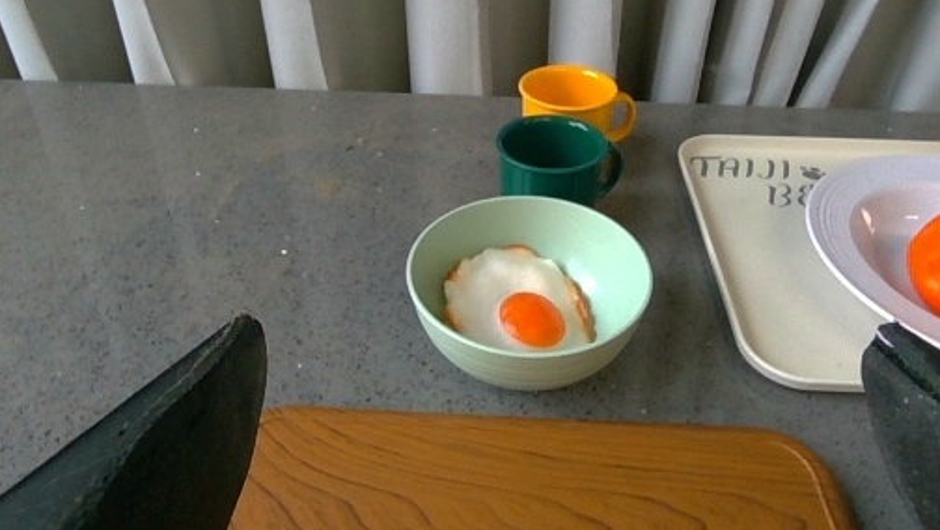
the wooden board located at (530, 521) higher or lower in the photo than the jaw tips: lower
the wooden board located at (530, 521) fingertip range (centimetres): 24.4
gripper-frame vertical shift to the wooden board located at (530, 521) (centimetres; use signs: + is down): 21.1
